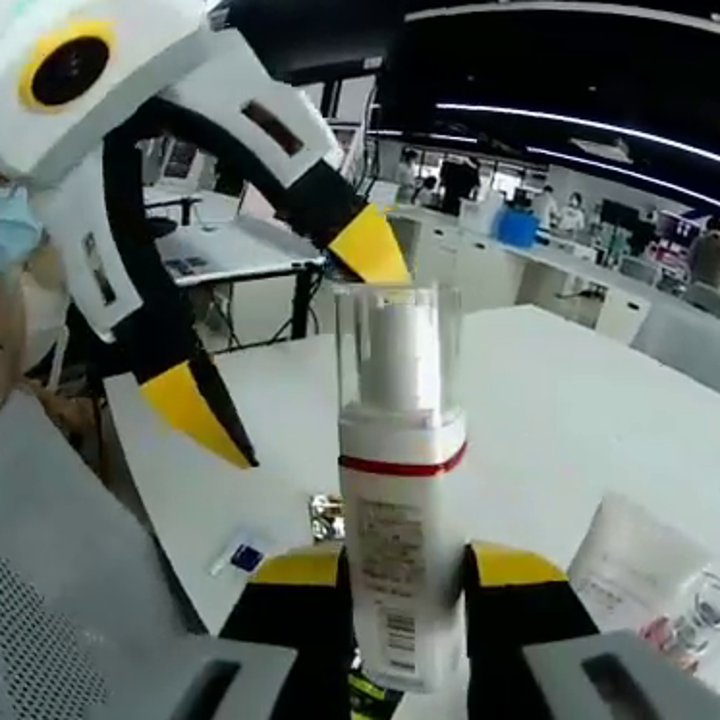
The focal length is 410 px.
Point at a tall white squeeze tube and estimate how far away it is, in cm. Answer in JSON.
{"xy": [400, 334], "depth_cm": 8.3}
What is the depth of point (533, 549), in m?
0.346
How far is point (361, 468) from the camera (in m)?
0.088
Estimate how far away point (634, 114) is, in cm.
335.1
